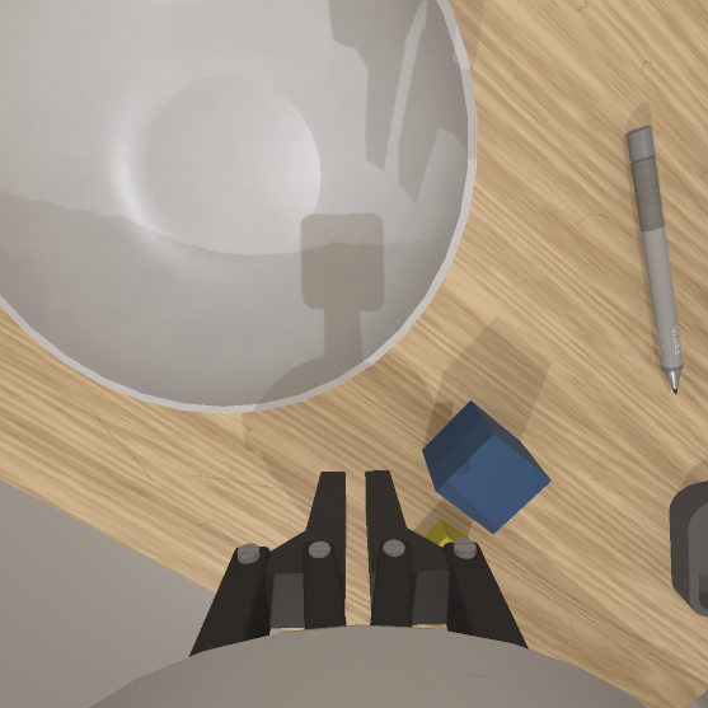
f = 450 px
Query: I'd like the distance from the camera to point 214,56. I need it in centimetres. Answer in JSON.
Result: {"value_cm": 17.5}
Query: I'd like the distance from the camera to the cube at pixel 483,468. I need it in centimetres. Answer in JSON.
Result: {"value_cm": 19.7}
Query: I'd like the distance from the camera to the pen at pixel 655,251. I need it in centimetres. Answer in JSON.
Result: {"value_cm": 19.8}
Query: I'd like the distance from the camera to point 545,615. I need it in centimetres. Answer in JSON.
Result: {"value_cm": 27.0}
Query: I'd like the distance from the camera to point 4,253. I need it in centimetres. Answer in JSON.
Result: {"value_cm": 16.4}
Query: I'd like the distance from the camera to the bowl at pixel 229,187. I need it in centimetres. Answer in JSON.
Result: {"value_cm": 19.0}
